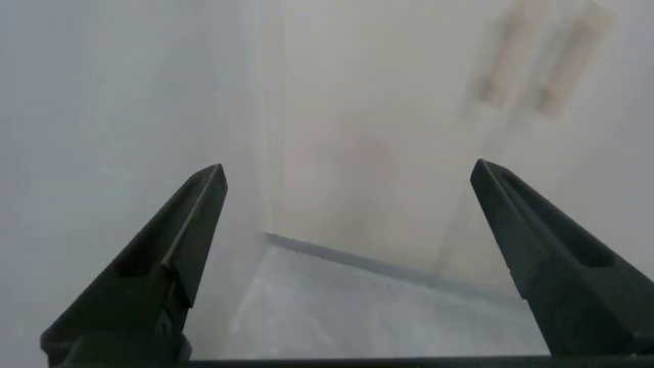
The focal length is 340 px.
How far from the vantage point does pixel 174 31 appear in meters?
0.39

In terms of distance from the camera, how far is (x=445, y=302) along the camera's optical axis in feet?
2.86

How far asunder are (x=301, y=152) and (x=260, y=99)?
0.13 m

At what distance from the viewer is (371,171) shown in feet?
2.20

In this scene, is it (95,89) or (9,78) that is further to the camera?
(95,89)

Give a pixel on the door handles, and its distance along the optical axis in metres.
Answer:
(508, 51), 0.484 metres

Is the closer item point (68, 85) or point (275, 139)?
point (68, 85)

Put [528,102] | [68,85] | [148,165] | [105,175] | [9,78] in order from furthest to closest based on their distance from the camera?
1. [528,102]
2. [148,165]
3. [105,175]
4. [68,85]
5. [9,78]

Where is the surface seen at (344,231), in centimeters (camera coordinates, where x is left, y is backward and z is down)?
(-4.3, -79.3, 10.1)

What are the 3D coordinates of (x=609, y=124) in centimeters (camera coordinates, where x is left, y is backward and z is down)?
(-44.5, -51.1, -10.3)

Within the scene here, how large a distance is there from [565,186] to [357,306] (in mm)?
533

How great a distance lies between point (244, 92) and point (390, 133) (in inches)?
10.74

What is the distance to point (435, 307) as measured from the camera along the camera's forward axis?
857mm

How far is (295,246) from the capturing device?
94.9cm

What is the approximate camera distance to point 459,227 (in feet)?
2.33

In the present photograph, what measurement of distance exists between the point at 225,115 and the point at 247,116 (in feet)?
0.25

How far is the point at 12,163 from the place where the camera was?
25.3 centimetres

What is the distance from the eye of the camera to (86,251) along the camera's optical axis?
0.34 m
